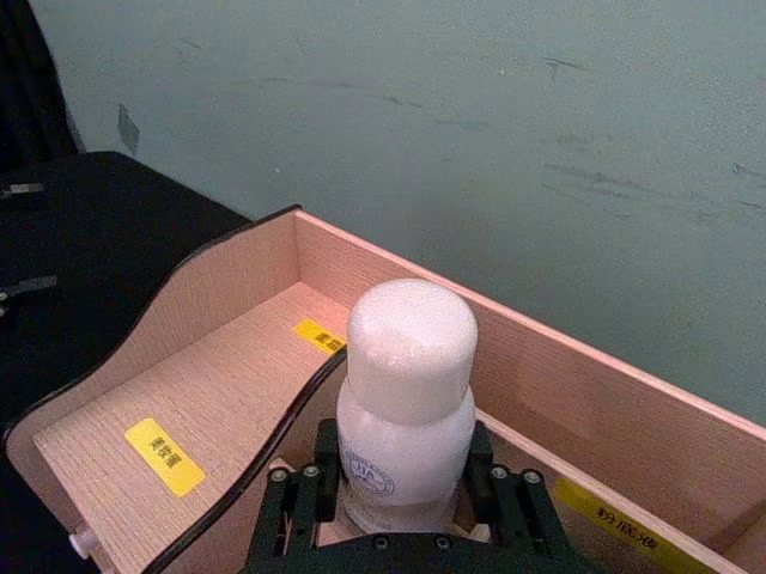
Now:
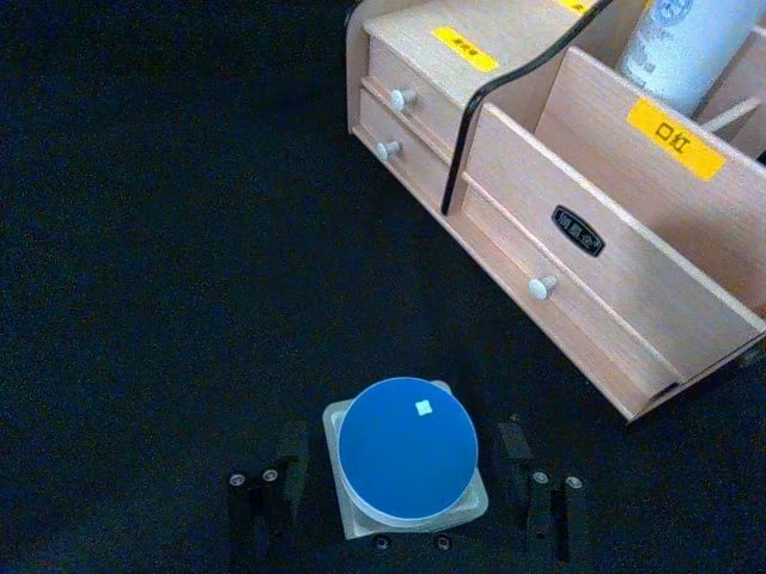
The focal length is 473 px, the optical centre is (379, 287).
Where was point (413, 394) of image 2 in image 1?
out of view
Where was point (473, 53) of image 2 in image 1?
[173, 461]
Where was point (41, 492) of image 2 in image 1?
out of view
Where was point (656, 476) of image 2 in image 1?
out of view
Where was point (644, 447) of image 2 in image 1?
out of view
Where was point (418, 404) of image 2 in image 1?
out of view
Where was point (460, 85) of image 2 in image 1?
[139, 539]
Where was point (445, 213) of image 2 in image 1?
out of view
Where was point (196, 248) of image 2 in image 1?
out of view
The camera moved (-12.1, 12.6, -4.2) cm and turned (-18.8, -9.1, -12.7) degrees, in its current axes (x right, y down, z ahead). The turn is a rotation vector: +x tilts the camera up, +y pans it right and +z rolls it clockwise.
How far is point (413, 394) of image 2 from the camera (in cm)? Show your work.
In image 1: out of view, so can't triangulate
Depth by eye ~ 19.0 cm
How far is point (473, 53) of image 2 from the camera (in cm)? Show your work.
In image 1: (173, 461)
Lens distortion: small
Without the rotation = (173, 461) rotated by (18.8, 9.1, 12.7) degrees = (251, 259)
Disparity in x = 251 - 473 = -222 px
Pixels from centre = 251 - 379 = -128 px
Depth = (focal length * move right - pixels from centre * move ahead) / disparity = (473 * (-12.1) - (-128) * (-4.2)) / (-222) = (-5723.3 - 537.6) / (-222) = -6260.9 / (-222) = 28.2 cm
